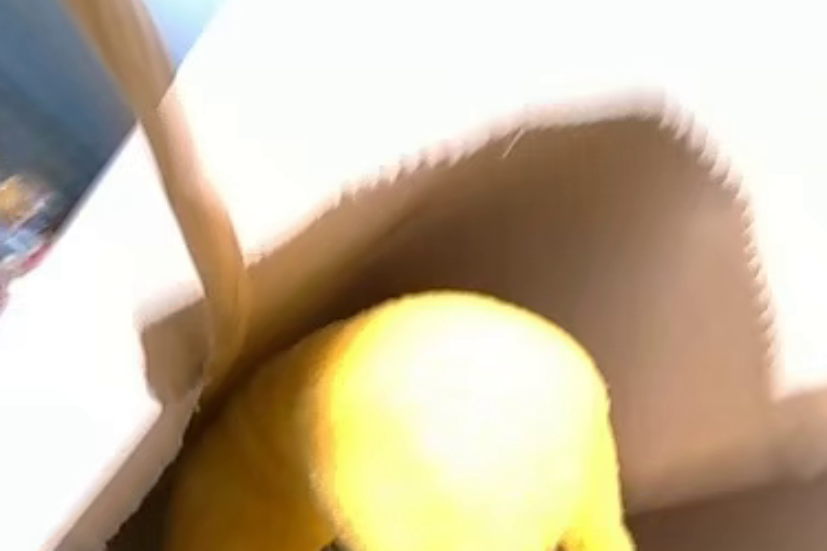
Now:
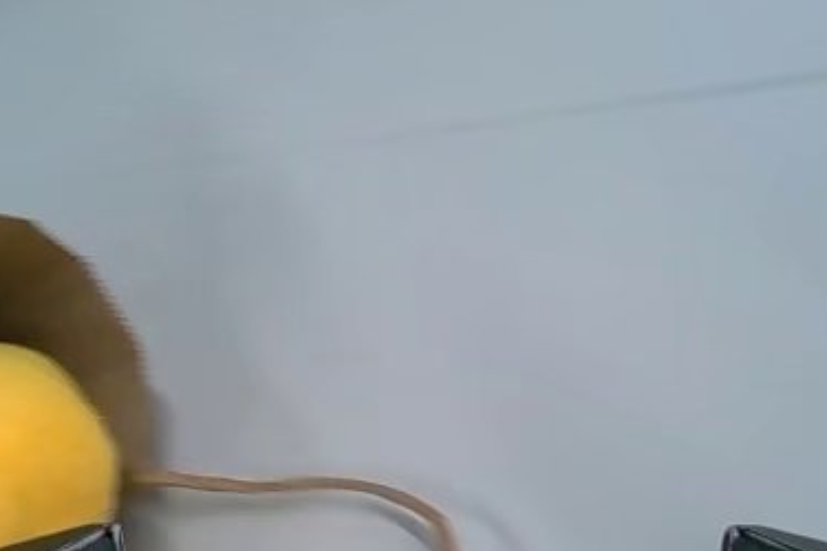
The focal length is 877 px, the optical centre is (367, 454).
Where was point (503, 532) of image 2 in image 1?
out of view
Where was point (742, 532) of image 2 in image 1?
on the gripper
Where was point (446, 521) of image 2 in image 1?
out of view
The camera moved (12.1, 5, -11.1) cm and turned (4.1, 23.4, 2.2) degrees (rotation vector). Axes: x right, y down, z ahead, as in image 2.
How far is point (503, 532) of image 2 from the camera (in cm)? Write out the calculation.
Same point in image 1: out of view, so can't triangulate
Depth by eye ≈ 18.5 cm
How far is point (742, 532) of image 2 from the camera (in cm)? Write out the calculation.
Same point in image 1: it moves with the camera, so can't triangulate
Depth by eye ≈ 10.1 cm
